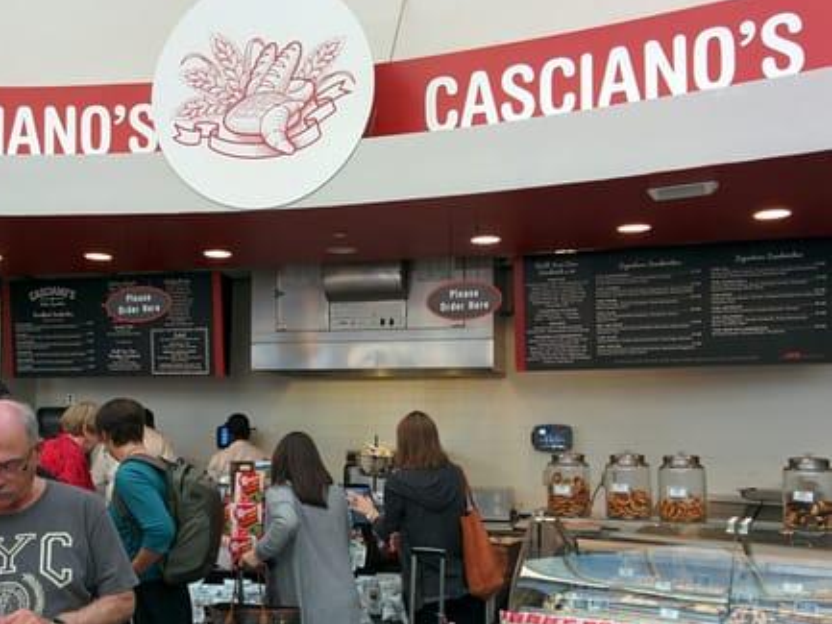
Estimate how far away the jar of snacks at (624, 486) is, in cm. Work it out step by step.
Opposite edges: (627, 452), (627, 520)
Real size ≈ 32.1 cm
Size in the image = 520 − 452 = 68 px
Focal length ≈ 930 px
Depth = focal length × real size ÷ size in the image = 930 × 32.1 ÷ 68 = 439.0 cm
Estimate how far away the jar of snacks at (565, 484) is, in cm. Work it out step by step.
Opposite edges: (568, 451), (568, 517)
Real size ≈ 31.8 cm
Size in the image = 517 − 451 = 66 px
Depth = focal length × real size ÷ size in the image = 930 × 31.8 ÷ 66 = 448.1 cm
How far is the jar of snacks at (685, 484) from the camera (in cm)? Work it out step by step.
Opposite edges: (682, 453), (682, 523)
Real size ≈ 31.8 cm
Size in the image = 523 − 453 = 70 px
Depth = focal length × real size ÷ size in the image = 930 × 31.8 ÷ 70 = 422.5 cm
